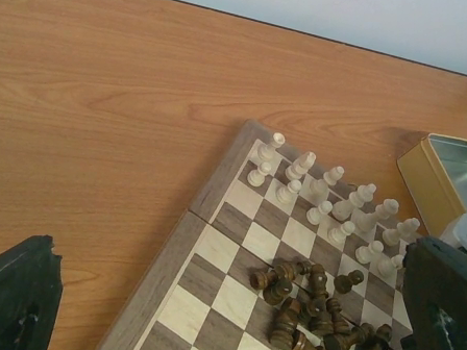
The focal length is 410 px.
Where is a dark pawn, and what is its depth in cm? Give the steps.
Position in the image: (345, 282)
Endpoints: (334, 287), (363, 277)
Apparent span = sqrt((363 - 334)^2 + (287 - 277)^2) = 31 px
Actual span: about 2.8 cm
Depth = focal length * actual span / apparent span = 410 * 2.8 / 31 = 37.0 cm
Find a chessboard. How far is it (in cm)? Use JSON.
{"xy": [194, 310], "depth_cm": 29.7}
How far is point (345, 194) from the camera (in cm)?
44.0
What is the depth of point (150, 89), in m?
0.45
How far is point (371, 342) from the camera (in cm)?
33.2
